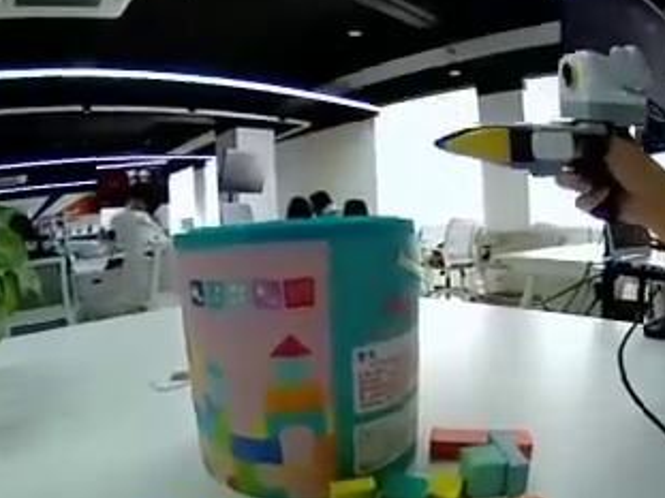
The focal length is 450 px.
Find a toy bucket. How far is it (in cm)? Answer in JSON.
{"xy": [298, 308], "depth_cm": 28.7}
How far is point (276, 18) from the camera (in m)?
3.37
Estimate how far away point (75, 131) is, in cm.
540.0
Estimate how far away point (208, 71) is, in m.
3.99
